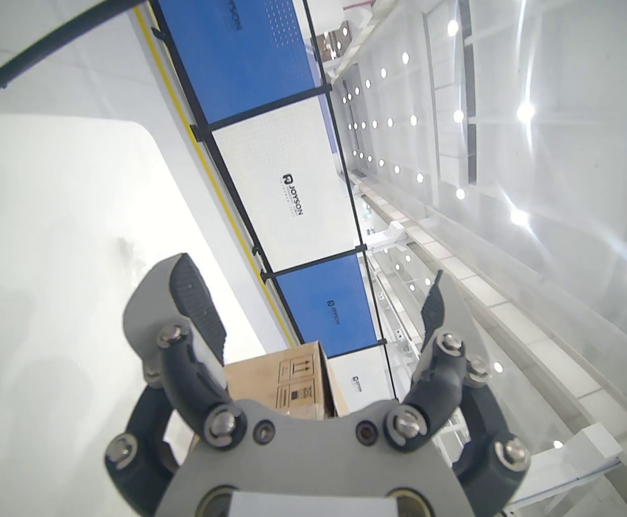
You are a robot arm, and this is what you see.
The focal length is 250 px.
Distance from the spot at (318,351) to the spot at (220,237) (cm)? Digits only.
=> 179.9
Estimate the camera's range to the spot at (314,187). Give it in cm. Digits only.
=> 227.8
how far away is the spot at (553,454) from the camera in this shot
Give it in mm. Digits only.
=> 3861
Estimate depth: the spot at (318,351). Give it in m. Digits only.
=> 0.336
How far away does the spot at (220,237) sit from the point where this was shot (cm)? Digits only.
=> 194.4
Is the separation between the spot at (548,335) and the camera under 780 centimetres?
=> Yes.
